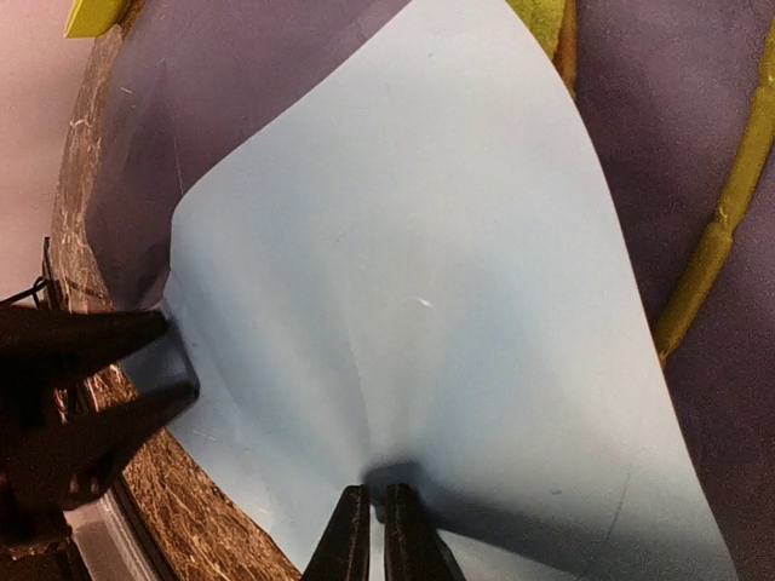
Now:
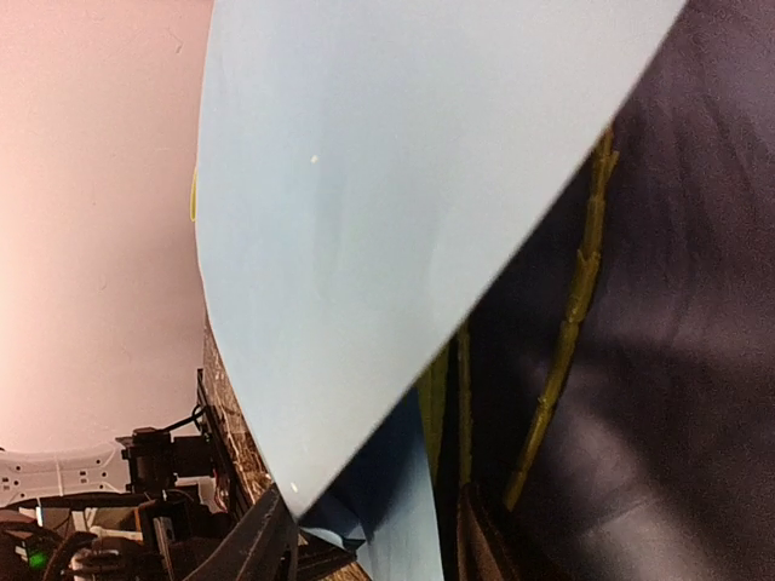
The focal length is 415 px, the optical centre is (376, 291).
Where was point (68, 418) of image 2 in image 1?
out of view
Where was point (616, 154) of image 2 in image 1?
out of view
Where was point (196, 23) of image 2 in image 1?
out of view
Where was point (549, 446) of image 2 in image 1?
[723, 300]
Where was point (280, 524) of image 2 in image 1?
on the gripper
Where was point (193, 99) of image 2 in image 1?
out of view
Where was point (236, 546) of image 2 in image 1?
on the gripper
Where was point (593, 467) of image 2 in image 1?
out of view
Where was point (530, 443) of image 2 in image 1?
[691, 294]
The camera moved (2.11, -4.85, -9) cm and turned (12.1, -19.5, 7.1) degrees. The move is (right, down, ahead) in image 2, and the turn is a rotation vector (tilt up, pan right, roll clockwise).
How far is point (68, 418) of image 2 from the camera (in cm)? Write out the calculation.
Match in image 1: out of view, so can't triangulate
Estimated depth ~ 60.8 cm
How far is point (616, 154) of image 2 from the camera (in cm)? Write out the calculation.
Match in image 1: out of view, so can't triangulate
Estimated depth ~ 10.5 cm
